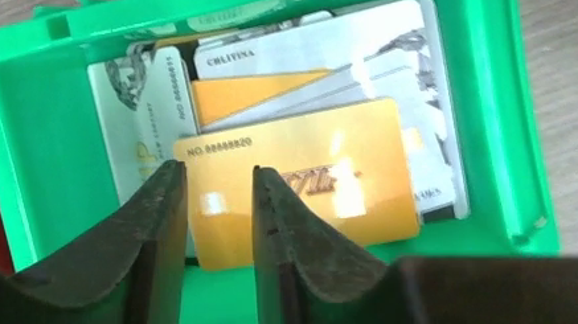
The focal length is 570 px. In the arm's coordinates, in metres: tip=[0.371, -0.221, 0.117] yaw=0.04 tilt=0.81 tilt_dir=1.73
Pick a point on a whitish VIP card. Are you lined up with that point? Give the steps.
Whitish VIP card: pixel (142, 91)
Where the gripper would land if lowered straight down: (242, 139)
Gap right in the picture ≈ -0.040 m
Gap up in the picture ≈ 0.018 m
Picture right, in the arm's axes = (cos(yaw), sin(yaw)) = (cos(0.04), sin(0.04)) = (0.999, 0.040)
Picture up, in the arm's axes = (-sin(yaw), cos(yaw)) = (-0.040, 0.999)
Move = gap right × picture right + gap up × picture up = -0.040 × (0.999, 0.040) + 0.018 × (-0.040, 0.999) = (-0.041, 0.016) m
Goal = tip + move = (0.371, -0.221) + (-0.041, 0.016) = (0.330, -0.205) m
Length of the move = √((-0.041)² + 0.016²) = 0.044 m
Lined up (within 0.02 m)? 0.044 ≥ 0.02, so no
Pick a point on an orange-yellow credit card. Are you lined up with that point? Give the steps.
Orange-yellow credit card: pixel (332, 148)
Where the gripper would land if lowered straight down: (242, 139)
Gap right in the picture ≈ 0.034 m
Gap up in the picture ≈ -0.003 m
Picture right, in the arm's axes = (cos(yaw), sin(yaw)) = (cos(0.04), sin(0.04)) = (0.999, 0.040)
Picture up, in the arm's axes = (-sin(yaw), cos(yaw)) = (-0.040, 0.999)
Move = gap right × picture right + gap up × picture up = 0.034 × (0.999, 0.040) + (-0.003) × (-0.040, 0.999) = (0.034, -0.002) m
Goal = tip + move = (0.371, -0.221) + (0.034, -0.002) = (0.405, -0.223) m
Length of the move = √(0.034² + (-0.002)²) = 0.034 m
Lined up (within 0.02 m)? 0.034 ≥ 0.02, so no
